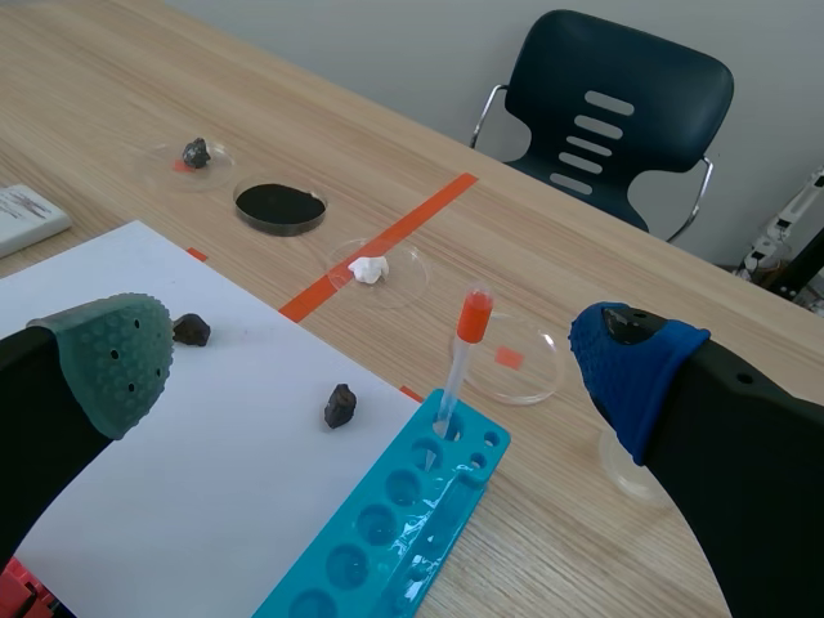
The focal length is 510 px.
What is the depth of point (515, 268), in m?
0.498
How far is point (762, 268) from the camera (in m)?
1.707
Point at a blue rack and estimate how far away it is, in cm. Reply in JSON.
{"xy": [388, 542], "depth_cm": 22.3}
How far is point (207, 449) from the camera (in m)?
0.305
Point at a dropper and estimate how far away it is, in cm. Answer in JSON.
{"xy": [453, 374], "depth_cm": 24.7}
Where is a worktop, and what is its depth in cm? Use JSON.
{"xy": [195, 90], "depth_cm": 61.9}
